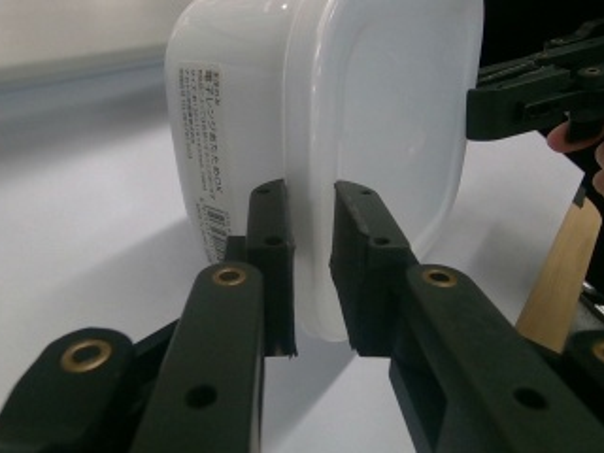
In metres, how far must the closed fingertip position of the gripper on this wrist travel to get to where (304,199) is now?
0.01

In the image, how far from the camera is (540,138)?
18.20 inches

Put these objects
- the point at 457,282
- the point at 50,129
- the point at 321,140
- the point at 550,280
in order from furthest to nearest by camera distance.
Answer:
the point at 550,280 → the point at 50,129 → the point at 321,140 → the point at 457,282

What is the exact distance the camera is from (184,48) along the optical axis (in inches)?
5.08

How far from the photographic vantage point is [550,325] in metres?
0.28

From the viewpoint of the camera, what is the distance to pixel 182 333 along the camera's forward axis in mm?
60

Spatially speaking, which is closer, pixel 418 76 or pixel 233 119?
pixel 233 119

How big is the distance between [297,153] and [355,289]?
0.04 metres

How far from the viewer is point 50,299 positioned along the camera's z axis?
147 millimetres

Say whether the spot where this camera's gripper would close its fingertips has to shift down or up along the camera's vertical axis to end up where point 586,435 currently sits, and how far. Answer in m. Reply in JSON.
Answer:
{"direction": "down", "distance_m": 0.021}

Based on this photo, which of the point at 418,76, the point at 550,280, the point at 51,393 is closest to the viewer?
the point at 51,393

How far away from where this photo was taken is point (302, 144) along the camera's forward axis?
4.20 inches

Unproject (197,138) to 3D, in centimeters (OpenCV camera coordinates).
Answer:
(-3.6, -3.0, 13.9)

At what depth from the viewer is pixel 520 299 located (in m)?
0.28

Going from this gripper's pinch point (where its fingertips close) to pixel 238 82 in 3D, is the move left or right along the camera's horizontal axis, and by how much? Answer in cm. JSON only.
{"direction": "left", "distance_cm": 2.3}

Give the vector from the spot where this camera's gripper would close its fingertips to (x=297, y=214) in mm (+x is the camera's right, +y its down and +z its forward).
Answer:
(-6, -5, 4)

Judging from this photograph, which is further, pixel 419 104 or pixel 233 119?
pixel 419 104

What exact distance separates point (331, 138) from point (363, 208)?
0.02 meters

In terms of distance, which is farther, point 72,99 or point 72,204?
point 72,99

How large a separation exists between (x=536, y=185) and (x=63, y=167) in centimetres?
38.5

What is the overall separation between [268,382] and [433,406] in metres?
0.11

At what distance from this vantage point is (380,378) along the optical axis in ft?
0.63

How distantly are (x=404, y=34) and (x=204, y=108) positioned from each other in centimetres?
7.9

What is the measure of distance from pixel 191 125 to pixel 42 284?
0.270 feet

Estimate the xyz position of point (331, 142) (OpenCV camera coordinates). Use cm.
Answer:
(0.8, -2.3, 11.1)

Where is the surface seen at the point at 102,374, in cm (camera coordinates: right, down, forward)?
(-2.7, 2.0, 5.4)

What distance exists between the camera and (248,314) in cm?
6.5
